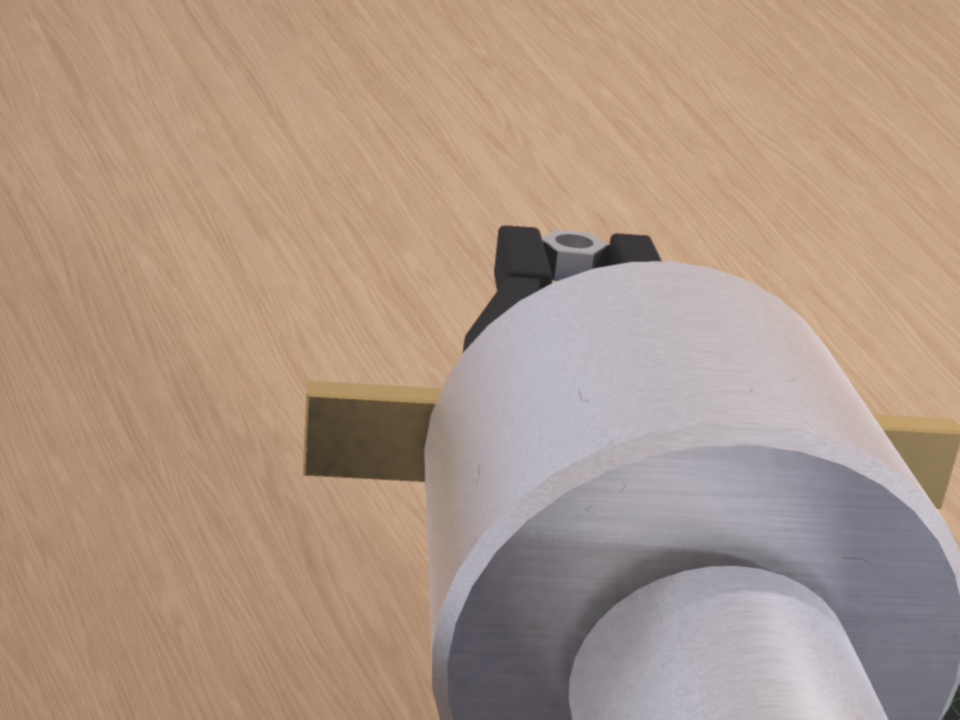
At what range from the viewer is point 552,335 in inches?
8.54

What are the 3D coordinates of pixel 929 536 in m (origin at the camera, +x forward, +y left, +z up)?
(0.187, -0.064, -0.025)

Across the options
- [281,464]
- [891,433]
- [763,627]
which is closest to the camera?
[763,627]

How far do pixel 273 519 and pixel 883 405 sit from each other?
898 millimetres

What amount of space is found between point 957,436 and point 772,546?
0.284ft

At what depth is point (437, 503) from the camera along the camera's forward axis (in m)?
0.215

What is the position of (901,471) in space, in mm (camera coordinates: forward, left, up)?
(188, -60, -16)

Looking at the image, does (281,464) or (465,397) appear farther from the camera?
(281,464)

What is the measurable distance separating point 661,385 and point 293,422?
5.476 ft

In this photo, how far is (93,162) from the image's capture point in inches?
83.67

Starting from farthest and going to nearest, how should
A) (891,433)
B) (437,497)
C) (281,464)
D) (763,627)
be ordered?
(281,464), (891,433), (437,497), (763,627)

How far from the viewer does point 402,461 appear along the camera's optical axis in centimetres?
25.1

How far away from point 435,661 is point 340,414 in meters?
0.065

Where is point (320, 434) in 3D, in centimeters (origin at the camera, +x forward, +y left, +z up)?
(24.7, 3.0, -1.4)

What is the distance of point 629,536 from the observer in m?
0.184

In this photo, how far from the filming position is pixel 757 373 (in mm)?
195

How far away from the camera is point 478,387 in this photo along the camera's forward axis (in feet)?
0.728

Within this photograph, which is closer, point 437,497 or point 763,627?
point 763,627

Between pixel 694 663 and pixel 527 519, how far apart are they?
3.0 centimetres

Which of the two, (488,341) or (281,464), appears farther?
(281,464)

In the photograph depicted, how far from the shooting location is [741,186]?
220.7cm

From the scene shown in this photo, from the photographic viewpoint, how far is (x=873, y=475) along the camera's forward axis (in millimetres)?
183
